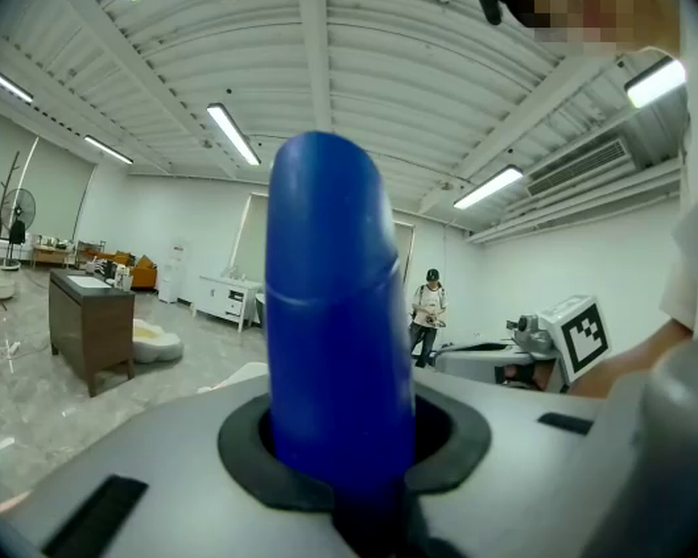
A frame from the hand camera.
### Estimate the real-world distance between point (404, 219) and point (250, 242). (in metres) A rough figure will do. Use a full sentence.
distance from point (404, 219) to point (250, 242) is roughly 3.1 m

### Checking: how far is point (298, 102) from my camera right now, in metres? A rough figure will do. Use a full sentence.
The distance from the camera to point (298, 102) is 1.7 m.

### I want to know how far point (404, 219) is from the camera. (in metres) A rough figure will do. Use a full sentence.
Relative to the camera, point (404, 219) sits at a depth of 3.8 m.

### Tell me the distance from the viewpoint to point (250, 242). (in metres) A rough figure will do. Use a full sentence.
Point (250, 242) sits 3.7 m from the camera.

### Taking point (180, 377) as the closer one, how much farther is point (261, 199), in metres? A rough figure will do. Use a full sentence.
The depth offset of point (261, 199) relative to point (180, 377) is 2.3 m.

### How much distance separates the camera from point (222, 177), in metres? A rough figure will do. Use a full sentence.
Point (222, 177) lies at roughly 3.4 m from the camera.

### Distance from point (298, 102) to point (261, 199), in metres? A rough figure will do. Use a full sentence.
From point (261, 199) to point (298, 102) it is 2.5 m.

### How far does the camera sit from point (260, 147), in metres? A rough figure will do. Use a full sentence.
Point (260, 147) is at a depth of 2.6 m.

